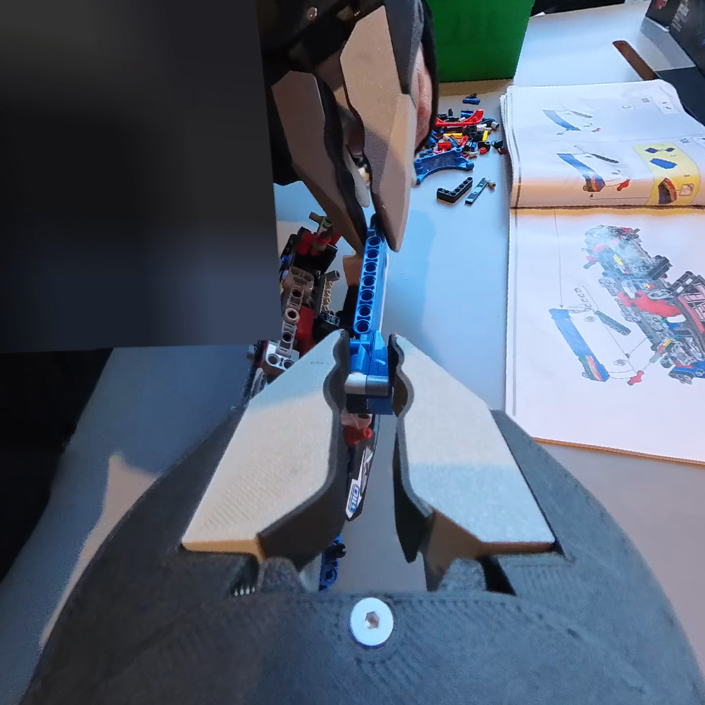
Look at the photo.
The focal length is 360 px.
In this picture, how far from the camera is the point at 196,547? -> approx. 63 mm
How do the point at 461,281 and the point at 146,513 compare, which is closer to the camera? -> the point at 146,513
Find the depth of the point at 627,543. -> approx. 60 mm
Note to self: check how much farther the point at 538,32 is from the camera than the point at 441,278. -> approx. 290 mm
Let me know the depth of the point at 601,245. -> approx. 313 mm
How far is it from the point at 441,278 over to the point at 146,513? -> approx. 303 mm
